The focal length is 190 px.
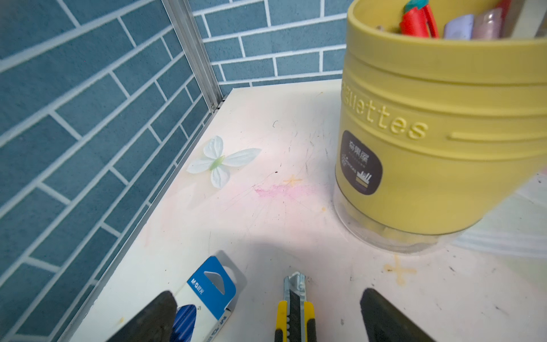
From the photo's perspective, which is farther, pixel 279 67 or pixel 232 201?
pixel 279 67

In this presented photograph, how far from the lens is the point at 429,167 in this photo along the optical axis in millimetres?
93

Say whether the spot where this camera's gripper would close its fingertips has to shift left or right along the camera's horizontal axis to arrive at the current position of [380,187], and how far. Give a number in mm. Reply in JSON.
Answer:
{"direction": "right", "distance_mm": 71}

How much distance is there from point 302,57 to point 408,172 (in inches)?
13.82

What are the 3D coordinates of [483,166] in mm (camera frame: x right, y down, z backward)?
(95, -7, -84)

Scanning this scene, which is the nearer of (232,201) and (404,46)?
(404,46)

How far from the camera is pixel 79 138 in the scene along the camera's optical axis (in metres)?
0.239

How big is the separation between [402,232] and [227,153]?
24.7 cm

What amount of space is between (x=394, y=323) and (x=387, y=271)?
115mm

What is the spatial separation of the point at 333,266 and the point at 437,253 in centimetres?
8.8

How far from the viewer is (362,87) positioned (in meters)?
0.096

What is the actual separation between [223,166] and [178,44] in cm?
26.9

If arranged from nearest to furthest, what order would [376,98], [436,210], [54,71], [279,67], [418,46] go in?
[418,46] < [376,98] < [436,210] < [54,71] < [279,67]

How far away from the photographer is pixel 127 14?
285 millimetres

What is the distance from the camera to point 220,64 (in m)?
0.429

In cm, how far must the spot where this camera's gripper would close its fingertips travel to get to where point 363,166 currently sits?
8.9

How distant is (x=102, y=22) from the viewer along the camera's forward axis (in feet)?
0.831

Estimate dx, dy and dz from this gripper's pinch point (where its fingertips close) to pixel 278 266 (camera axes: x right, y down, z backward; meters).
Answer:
(0.010, 0.026, -0.091)

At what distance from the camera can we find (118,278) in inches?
8.49

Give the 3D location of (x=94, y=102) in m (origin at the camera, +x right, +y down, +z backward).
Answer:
(-0.226, -0.099, -0.250)

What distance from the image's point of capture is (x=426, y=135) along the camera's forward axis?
0.084 meters

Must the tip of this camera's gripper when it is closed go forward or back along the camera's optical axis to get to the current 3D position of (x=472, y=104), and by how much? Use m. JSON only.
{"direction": "back", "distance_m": 0.026}

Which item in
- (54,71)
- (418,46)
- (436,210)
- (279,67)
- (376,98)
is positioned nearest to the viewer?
(418,46)

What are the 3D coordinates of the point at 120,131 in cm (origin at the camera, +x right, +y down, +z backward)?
(-21.9, -7.1, -28.5)

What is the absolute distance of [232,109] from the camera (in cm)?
38.8

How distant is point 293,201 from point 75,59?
30.5cm

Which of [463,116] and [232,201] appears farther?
[232,201]
